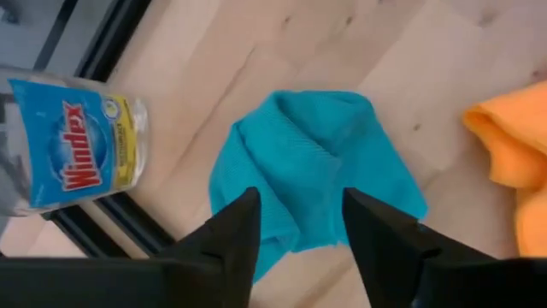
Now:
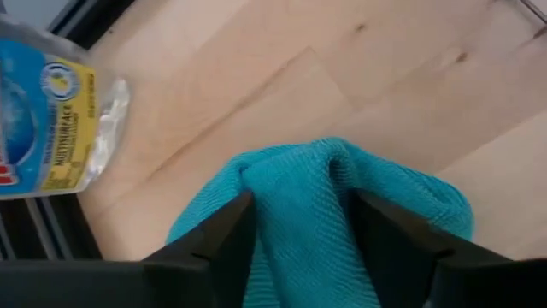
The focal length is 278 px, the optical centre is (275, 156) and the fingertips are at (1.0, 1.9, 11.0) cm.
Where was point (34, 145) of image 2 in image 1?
[107, 154]
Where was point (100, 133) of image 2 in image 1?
[138, 139]
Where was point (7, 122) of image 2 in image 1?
[92, 141]
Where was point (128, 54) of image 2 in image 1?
[137, 81]
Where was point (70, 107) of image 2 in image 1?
[120, 124]
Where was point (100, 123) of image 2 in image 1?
[136, 132]
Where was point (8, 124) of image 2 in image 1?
[93, 142]
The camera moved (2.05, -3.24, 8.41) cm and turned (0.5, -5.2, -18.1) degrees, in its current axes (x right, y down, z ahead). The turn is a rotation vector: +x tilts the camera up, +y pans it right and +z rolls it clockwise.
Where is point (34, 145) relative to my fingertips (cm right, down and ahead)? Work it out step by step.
In image 1: (107, 154)
Lens distortion: small
Without the rotation = (107, 154) rotated by (-0.5, 5.2, 18.1) degrees = (147, 111)
Parallax in x = 147 − 34 = 113 px
Pixels from centre = 147 − 275 = -128 px
Depth = (focal length × move right − pixels from centre × move ahead) ÷ parallax = (278 × 2.05 − (-128) × 8.41) ÷ 113 = (569.9 − (-1076.48)) ÷ 113 = 1646.38 ÷ 113 = 14.6 cm
Right of the camera ≈ -12.9 cm
Down from the camera ≈ -0.6 cm
From the fingertips = (right, down, depth) − fingertips = (-12.9, -0.6, 14.6) − (1.0, 1.9, 11.0) = (-13.9, -2.5, 3.6) cm
Would closing now pinch that exact spot? no
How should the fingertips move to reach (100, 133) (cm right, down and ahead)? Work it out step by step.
In image 1: (138, 139)
Lens distortion: small
Without the rotation = (138, 139) rotated by (-0.5, 5.2, 18.1) degrees = (179, 106)
Parallax in x = 179 − 100 = 79 px
Pixels from centre = 179 − 275 = -96 px
Depth = (focal length × move right − pixels from centre × move ahead) ÷ parallax = (278 × 2.05 − (-96) × 8.41) ÷ 79 = (569.9 − (-807.36)) ÷ 79 = 1377.26 ÷ 79 = 17.4 cm
Right of the camera ≈ -11.1 cm
Down from the camera ≈ -1.5 cm
From the fingertips = (right, down, depth) − fingertips = (-11.1, -1.5, 17.4) − (1.0, 1.9, 11.0) = (-12.1, -3.4, 6.4) cm
Would closing now pinch that exact spot? no
